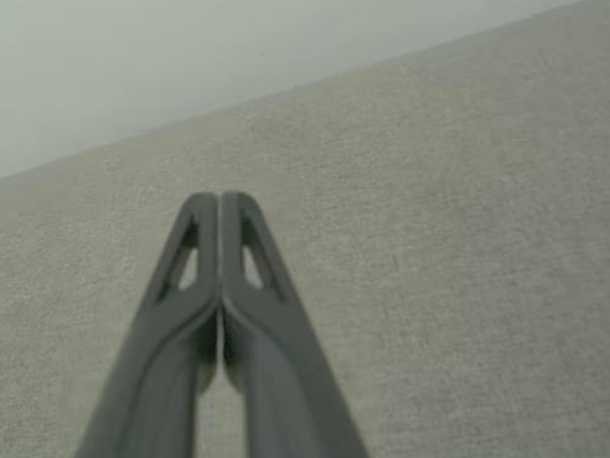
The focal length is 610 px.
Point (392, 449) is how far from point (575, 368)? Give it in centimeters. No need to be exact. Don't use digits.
eight centimetres
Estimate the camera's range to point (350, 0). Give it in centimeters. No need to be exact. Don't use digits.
sixty-four centimetres
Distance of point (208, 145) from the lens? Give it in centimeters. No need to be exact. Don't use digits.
forty-six centimetres
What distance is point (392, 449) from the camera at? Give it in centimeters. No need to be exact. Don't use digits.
twenty-four centimetres
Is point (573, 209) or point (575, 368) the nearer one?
point (575, 368)
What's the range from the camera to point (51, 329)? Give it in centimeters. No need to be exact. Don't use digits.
thirty-four centimetres
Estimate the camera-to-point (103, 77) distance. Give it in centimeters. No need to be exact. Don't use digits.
sixty-eight centimetres
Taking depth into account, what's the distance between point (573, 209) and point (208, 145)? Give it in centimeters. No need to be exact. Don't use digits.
twenty-six centimetres
